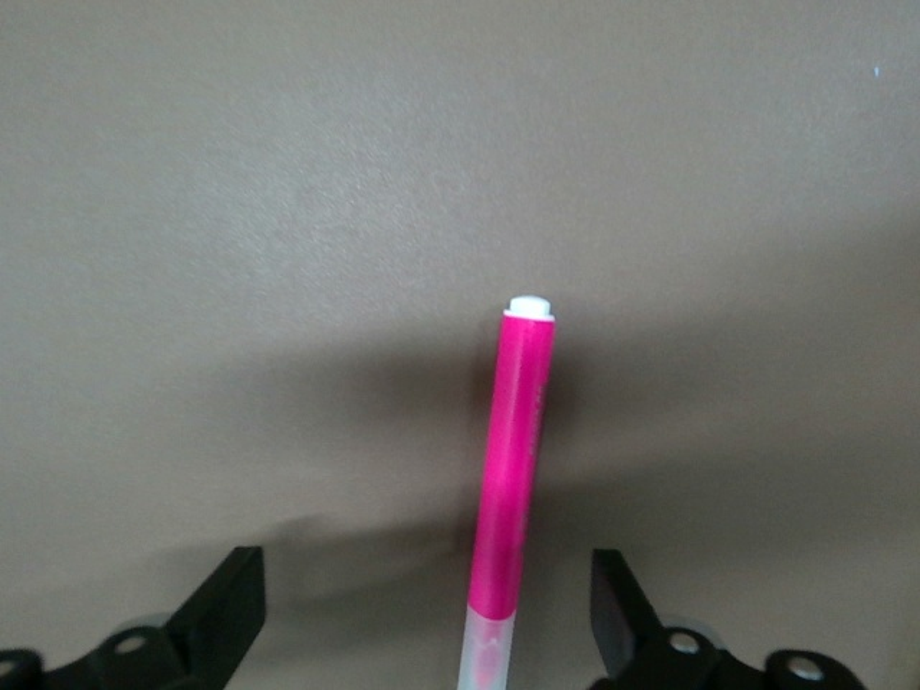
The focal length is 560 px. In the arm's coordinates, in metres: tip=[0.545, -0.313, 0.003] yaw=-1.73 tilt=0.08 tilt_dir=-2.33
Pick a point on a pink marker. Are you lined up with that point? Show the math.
Pink marker: pixel (525, 341)
Going straight down, the gripper lands at: (429, 557)
Offset right in the picture ≈ 0.027 m
Offset up in the picture ≈ 0.067 m
Picture right, in the arm's axes = (cos(yaw), sin(yaw)) = (cos(-1.73), sin(-1.73)) = (-0.159, -0.987)
Picture up, in the arm's axes = (-sin(yaw), cos(yaw)) = (0.987, -0.159)
Move = offset right × picture right + offset up × picture up = 0.027 × (-0.159, -0.987) + 0.067 × (0.987, -0.159) = (0.062, -0.037) m
Goal = tip + move = (0.545, -0.313) + (0.062, -0.037) = (0.607, -0.350) m
Length of the move = √(0.062² + (-0.037)²) = 0.072 m
Lined up (within 0.02 m)? 0.072 ≥ 0.02, so no
